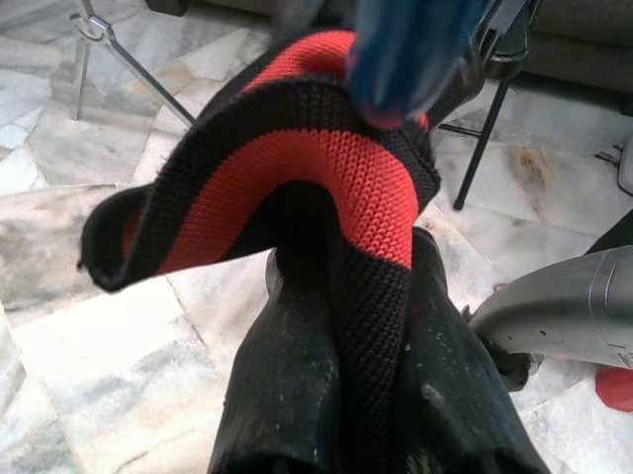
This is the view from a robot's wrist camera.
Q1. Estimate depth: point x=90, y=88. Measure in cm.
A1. About 112.8 centimetres.

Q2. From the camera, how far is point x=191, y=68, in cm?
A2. About 118.6 centimetres.

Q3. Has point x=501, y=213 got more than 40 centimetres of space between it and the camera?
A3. Yes.

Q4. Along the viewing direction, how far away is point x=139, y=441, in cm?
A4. About 71.1 centimetres.

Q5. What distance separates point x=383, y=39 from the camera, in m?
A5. About 0.063 metres.

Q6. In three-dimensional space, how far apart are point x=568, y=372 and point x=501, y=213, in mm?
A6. About 392 millimetres.

